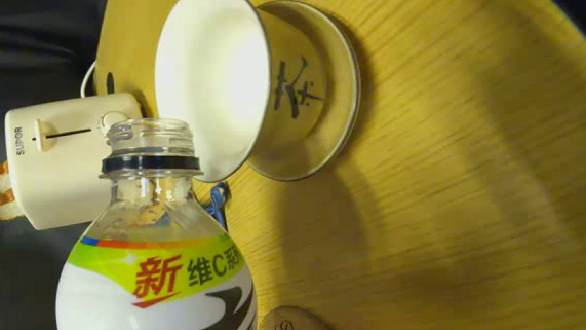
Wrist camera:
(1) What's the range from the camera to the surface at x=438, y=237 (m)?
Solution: Approx. 0.130 meters
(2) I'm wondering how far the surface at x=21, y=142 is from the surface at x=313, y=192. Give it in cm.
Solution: Approx. 30.7 centimeters
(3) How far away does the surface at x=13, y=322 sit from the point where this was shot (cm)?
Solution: Approx. 34.4 centimeters
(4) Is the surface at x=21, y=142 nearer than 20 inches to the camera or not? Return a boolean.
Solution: True
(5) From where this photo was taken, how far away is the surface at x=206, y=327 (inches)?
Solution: Approx. 2.8 inches
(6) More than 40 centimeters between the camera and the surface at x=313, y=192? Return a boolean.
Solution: False
